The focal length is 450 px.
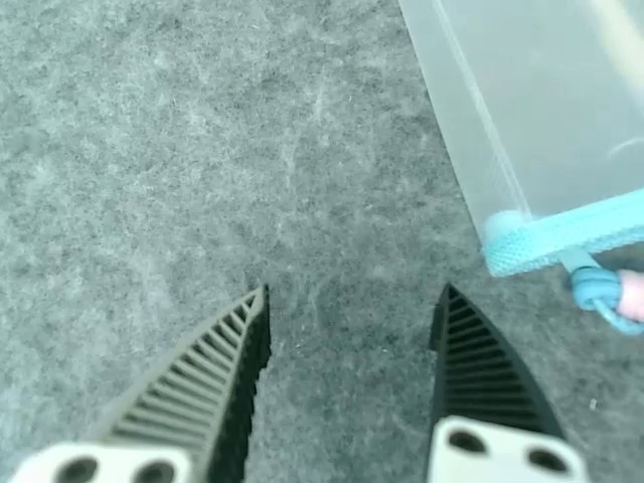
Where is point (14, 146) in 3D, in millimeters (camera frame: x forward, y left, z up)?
(191, 129, 41)

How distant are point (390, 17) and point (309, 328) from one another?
0.136 m

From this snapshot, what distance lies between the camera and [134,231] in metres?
0.179

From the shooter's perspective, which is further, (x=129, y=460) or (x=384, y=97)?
(x=384, y=97)

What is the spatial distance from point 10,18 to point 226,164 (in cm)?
12.9

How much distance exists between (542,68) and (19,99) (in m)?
0.219

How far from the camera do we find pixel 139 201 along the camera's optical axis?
18.2cm

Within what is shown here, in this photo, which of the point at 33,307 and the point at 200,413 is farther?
the point at 33,307

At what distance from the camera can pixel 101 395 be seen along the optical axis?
165 millimetres

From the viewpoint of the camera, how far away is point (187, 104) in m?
0.191

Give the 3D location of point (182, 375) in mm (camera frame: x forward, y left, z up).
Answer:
(100, 30, -29)

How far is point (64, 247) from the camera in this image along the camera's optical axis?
0.180m

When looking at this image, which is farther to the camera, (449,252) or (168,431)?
(449,252)

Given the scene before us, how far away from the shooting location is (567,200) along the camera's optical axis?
0.551 ft

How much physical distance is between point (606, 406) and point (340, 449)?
89mm

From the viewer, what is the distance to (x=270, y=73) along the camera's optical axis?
19.2 cm

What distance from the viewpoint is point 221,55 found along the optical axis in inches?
7.71

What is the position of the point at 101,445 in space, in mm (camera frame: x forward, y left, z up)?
(77, 37, -34)

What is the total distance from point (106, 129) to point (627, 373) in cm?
21.7

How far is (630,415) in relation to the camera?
0.149 meters

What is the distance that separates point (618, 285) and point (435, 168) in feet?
0.241
